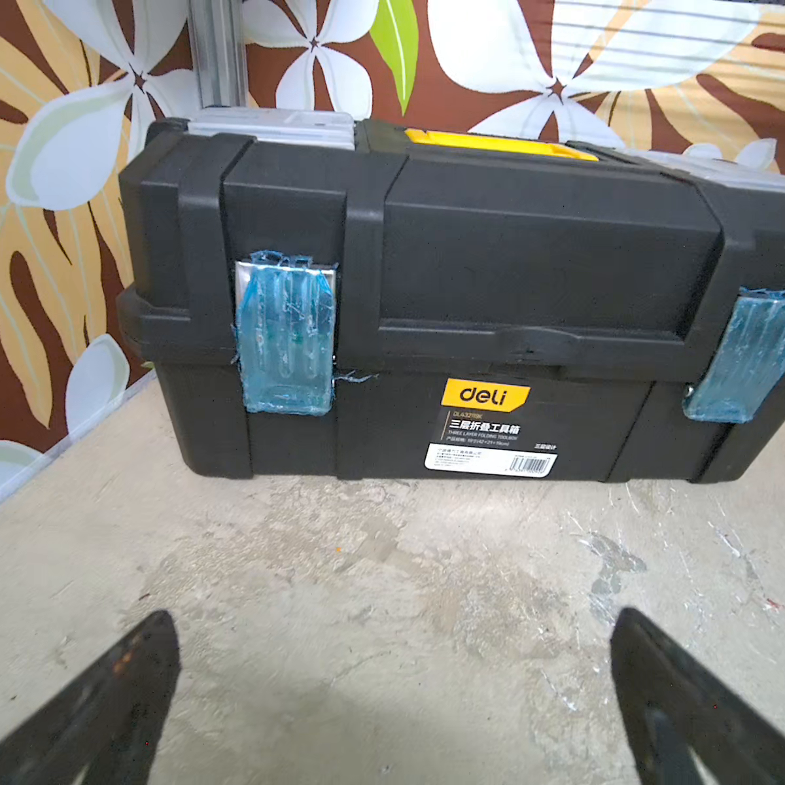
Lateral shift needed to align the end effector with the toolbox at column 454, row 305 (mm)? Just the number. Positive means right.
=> +28
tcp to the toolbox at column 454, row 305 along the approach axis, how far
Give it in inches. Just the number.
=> 6.0
